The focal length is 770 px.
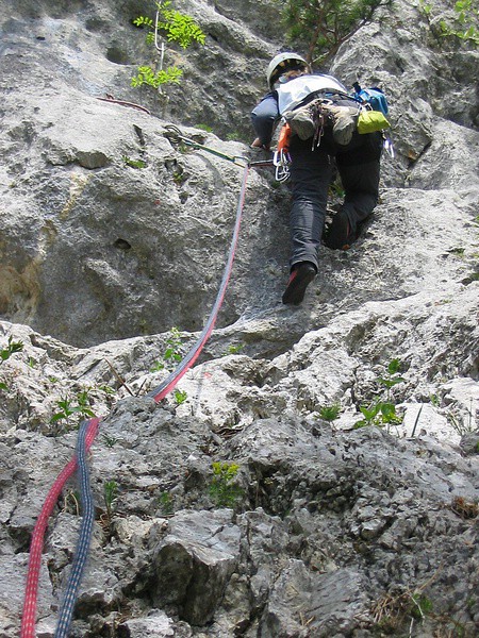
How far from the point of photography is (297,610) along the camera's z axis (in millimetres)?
2416

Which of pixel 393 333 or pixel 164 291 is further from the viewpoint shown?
pixel 164 291

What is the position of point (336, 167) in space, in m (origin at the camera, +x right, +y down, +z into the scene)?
(0.88, -1.37, 6.96)

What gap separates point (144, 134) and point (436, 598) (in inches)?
199

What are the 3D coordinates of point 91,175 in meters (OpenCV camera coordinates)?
(-1.14, -1.10, 5.96)

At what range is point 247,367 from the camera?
4.69 m

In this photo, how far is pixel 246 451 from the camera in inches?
128

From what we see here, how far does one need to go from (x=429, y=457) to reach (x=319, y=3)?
6583 mm

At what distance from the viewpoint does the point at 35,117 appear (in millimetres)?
6406

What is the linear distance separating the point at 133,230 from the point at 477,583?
13.6 ft

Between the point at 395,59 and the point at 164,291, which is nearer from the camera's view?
the point at 164,291

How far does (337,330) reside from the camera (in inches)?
198

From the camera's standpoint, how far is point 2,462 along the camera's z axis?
314 cm

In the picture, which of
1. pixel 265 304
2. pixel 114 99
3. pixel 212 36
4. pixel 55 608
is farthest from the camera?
pixel 212 36

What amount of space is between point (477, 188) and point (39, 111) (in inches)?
160

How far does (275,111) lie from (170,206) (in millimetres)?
1756

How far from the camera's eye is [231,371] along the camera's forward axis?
4.64 metres

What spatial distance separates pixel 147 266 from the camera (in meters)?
5.95

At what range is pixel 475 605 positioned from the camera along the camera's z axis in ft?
7.66

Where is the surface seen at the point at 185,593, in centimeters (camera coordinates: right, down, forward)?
(-17, 88, 247)

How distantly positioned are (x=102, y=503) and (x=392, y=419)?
154 cm

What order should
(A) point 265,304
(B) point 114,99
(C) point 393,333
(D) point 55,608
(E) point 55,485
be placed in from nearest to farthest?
(D) point 55,608 < (E) point 55,485 < (C) point 393,333 < (A) point 265,304 < (B) point 114,99
